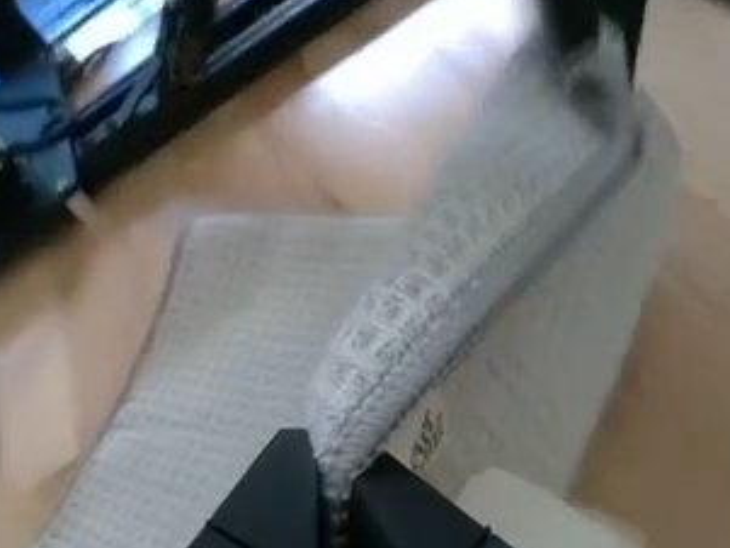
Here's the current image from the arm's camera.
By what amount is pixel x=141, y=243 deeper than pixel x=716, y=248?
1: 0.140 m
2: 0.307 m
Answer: 1
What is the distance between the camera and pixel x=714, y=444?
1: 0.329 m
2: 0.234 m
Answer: 2
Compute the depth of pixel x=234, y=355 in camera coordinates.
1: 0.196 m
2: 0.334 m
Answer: 2
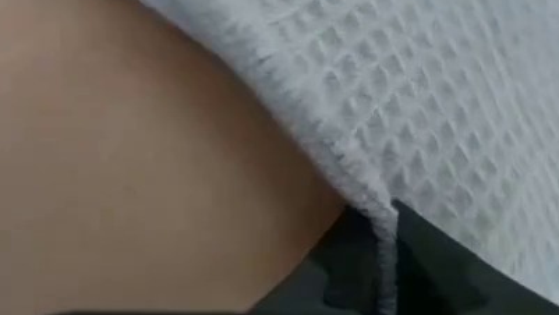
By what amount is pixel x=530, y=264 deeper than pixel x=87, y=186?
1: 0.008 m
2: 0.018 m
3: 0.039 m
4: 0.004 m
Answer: 3
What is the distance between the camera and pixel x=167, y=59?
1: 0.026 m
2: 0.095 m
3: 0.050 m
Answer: 2
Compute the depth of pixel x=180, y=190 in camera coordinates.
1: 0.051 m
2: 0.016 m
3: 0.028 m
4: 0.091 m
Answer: 4
